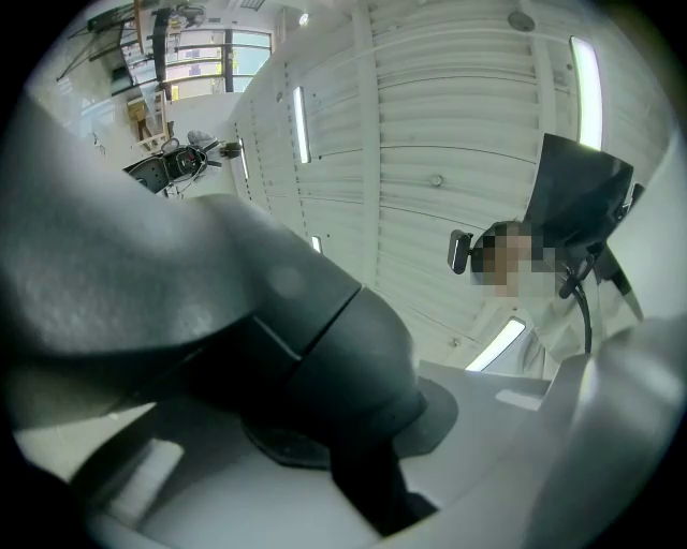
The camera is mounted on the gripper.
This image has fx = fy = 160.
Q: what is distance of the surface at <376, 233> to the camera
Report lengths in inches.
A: 82.1 inches
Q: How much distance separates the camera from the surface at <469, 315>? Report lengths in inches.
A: 64.2 inches
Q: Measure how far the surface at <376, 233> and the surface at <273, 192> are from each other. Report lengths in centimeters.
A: 302.9 centimeters
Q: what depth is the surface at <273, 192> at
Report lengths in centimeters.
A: 362.0 centimeters
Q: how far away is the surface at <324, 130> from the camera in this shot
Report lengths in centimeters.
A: 184.3 centimeters
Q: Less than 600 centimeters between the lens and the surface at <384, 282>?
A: Yes
